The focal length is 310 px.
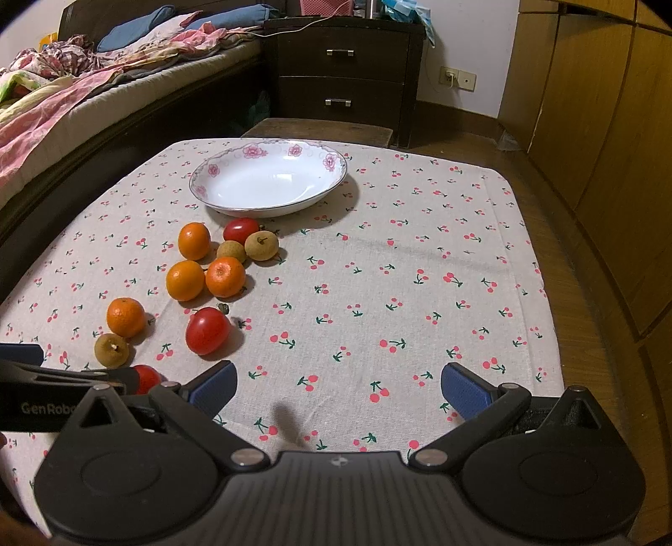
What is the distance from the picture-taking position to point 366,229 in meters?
0.317

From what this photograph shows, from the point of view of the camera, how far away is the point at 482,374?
20.9cm

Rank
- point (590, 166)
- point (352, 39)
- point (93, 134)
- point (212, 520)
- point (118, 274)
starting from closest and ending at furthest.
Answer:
point (212, 520) < point (118, 274) < point (93, 134) < point (590, 166) < point (352, 39)

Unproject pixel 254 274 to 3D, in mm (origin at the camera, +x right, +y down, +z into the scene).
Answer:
(-74, -15, 270)

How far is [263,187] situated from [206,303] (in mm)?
178

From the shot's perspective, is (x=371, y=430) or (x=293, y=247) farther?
(x=293, y=247)

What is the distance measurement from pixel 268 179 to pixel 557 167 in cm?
88.7

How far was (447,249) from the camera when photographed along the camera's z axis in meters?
0.297

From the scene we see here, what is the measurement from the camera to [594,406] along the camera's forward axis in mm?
63

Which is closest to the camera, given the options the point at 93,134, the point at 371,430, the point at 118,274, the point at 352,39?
the point at 371,430

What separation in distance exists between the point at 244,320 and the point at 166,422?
0.172 m

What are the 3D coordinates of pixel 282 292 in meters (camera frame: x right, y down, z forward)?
(-0.046, 0.001, 0.258)

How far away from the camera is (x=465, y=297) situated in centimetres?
25.8

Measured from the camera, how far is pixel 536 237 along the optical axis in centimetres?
78.3

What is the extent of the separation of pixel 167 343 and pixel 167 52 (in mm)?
685

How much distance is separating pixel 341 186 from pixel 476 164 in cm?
95.6

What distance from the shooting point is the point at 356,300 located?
10.02 inches

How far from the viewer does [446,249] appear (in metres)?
0.297

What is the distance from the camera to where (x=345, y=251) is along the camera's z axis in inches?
11.51

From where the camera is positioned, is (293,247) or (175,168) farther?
(175,168)

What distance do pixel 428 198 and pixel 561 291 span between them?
547 mm

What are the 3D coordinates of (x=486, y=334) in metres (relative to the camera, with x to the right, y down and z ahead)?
(0.120, 0.035, 0.233)

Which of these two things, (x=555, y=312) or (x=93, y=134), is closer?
(x=93, y=134)
